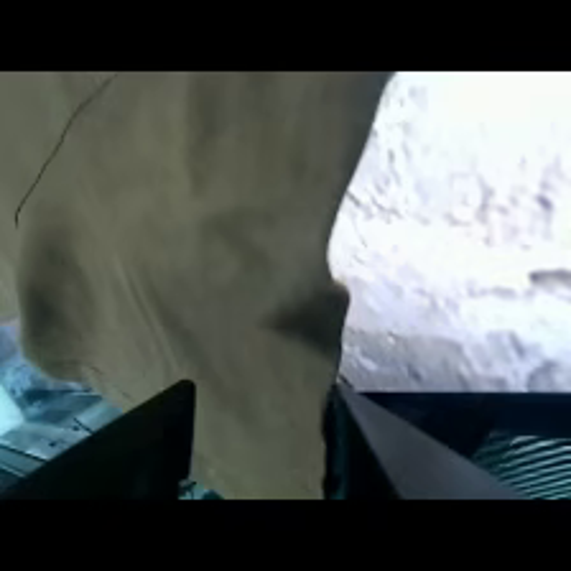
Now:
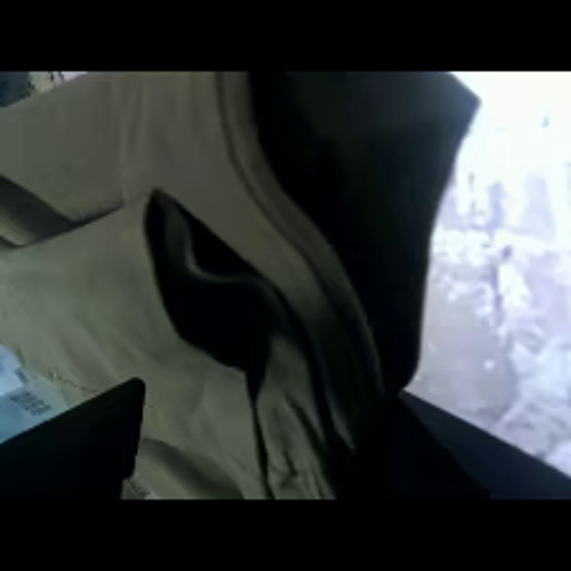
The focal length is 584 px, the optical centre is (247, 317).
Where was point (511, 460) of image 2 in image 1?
on the gripper
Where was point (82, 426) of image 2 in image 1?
on the gripper
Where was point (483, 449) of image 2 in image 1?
on the gripper
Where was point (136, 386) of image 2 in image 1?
on the gripper
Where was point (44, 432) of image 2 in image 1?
on the gripper
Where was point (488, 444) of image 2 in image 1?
on the gripper
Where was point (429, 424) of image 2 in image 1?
on the gripper
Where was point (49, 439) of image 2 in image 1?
on the gripper
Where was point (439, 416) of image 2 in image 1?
on the gripper
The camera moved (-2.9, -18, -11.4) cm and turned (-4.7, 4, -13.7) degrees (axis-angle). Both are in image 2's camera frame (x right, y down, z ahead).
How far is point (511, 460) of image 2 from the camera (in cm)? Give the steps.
Match in image 1: it moves with the camera, so can't triangulate
Estimated depth ≈ 11.5 cm
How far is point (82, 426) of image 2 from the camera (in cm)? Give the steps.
Match in image 1: it moves with the camera, so can't triangulate
Estimated depth ≈ 13.0 cm
